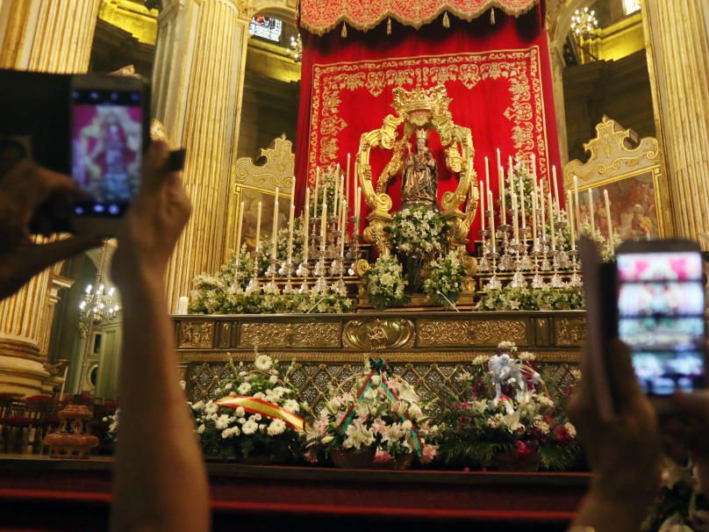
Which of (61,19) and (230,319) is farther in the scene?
(61,19)

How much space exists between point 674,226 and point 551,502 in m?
6.93

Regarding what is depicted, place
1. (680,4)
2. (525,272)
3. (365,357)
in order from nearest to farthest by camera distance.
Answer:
1. (365,357)
2. (525,272)
3. (680,4)

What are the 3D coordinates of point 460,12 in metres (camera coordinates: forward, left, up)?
(7.67, -1.41, 3.38)

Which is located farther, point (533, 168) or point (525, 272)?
point (533, 168)

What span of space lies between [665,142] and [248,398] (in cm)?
707

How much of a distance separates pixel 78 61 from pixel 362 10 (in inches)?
148

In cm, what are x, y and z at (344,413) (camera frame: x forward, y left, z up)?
(307, 5, -79)

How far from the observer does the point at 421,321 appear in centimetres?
411

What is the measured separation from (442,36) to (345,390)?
19.9 feet

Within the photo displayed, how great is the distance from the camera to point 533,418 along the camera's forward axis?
302 cm

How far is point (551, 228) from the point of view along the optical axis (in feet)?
17.4

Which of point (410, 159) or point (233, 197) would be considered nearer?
point (410, 159)

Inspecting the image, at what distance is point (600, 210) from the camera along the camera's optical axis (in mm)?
9898

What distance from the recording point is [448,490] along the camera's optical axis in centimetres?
231

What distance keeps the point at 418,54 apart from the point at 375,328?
5409mm

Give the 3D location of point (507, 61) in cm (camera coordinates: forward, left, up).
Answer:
(782, -209, 279)

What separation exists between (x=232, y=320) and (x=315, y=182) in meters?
3.08

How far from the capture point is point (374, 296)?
14.7 ft

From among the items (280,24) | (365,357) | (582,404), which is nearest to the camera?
(582,404)

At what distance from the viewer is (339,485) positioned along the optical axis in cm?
240

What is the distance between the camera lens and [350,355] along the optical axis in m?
4.11

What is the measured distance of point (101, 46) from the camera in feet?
45.9
